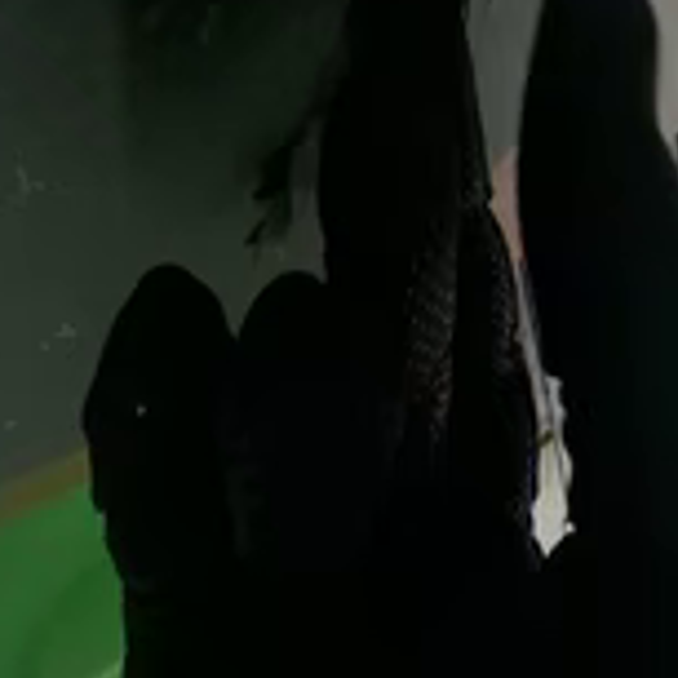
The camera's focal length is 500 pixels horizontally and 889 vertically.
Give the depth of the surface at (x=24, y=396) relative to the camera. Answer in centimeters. Approx. 20.4 centimetres
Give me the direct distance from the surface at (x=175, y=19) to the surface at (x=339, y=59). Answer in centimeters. Approx. 4.2 centimetres
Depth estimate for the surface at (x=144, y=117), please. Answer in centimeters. Approx. 10.9 centimetres
